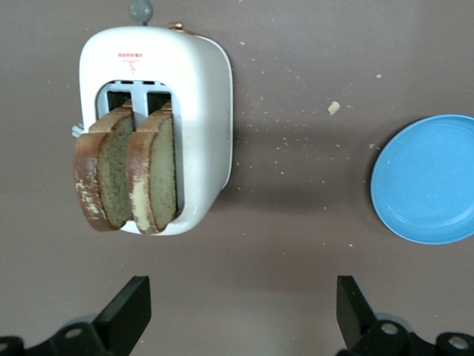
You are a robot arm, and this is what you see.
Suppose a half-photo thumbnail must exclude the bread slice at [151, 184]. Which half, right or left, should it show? right
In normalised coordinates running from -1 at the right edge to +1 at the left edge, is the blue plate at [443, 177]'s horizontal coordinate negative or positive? negative
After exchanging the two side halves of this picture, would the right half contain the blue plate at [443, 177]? no
